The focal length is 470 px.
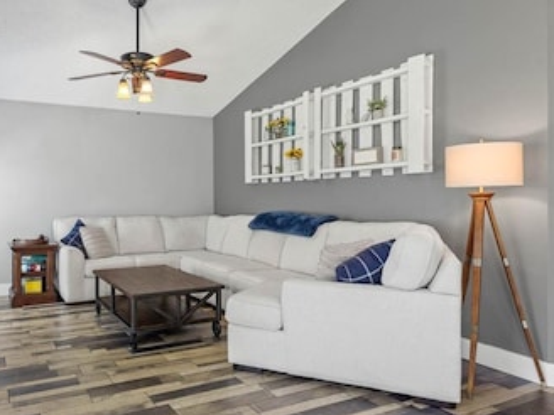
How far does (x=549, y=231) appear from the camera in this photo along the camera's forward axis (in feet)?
10.4

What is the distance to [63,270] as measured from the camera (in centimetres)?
465

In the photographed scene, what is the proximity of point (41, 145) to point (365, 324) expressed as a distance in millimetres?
4393

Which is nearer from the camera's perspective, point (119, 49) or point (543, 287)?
point (543, 287)

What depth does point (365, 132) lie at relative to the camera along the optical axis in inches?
170

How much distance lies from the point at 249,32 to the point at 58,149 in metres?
2.70

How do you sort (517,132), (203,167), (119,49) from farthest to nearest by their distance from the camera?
1. (203,167)
2. (119,49)
3. (517,132)

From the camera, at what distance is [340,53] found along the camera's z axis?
180 inches

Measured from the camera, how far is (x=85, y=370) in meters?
2.90

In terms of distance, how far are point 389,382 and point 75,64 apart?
4.05 m

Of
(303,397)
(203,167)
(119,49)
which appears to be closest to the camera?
(303,397)

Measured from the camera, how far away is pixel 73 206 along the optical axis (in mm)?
5541

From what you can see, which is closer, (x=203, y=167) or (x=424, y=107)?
(x=424, y=107)

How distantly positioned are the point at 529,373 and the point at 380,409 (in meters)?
1.14

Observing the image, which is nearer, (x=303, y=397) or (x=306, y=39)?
(x=303, y=397)

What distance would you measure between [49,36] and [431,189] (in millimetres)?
3512

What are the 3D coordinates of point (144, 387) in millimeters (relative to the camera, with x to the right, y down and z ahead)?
(-797, 1065, 2703)

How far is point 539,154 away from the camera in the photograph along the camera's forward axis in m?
3.19

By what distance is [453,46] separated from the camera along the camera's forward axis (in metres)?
3.63

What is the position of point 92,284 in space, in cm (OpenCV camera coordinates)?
(-198, 82, 474)

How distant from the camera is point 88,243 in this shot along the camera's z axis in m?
4.86

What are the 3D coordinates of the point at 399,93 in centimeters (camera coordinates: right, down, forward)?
(96, -94, 404)

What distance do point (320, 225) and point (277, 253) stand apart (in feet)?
1.97
